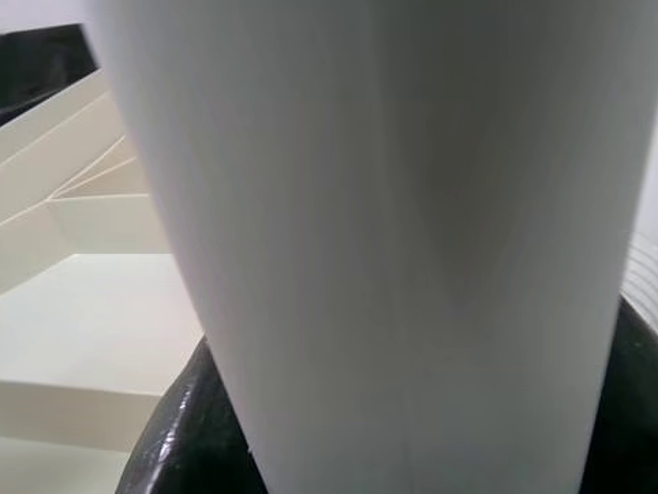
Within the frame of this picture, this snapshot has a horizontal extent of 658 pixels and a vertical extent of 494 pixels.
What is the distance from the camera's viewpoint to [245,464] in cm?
6.2

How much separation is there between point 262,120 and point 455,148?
17 millimetres

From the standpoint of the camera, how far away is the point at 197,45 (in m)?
0.05

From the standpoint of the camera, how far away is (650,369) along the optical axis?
0.200 feet

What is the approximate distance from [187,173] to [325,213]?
14 millimetres

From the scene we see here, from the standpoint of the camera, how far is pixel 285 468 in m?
0.06

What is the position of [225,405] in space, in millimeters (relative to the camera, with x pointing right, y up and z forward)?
(-12, -18, 63)

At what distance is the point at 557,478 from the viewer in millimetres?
57

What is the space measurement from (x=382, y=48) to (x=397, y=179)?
1.2 cm

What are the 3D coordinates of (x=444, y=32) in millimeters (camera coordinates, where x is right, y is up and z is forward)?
(9, 17, 44)

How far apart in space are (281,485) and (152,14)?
49 mm

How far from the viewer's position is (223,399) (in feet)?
0.21

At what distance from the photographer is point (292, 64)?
4.6 cm

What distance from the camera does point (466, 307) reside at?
56 mm

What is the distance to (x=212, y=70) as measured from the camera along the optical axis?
0.156 ft

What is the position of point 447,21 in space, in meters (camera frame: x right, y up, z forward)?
(0.009, 0.018, 0.043)

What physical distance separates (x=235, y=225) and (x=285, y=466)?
0.03 m
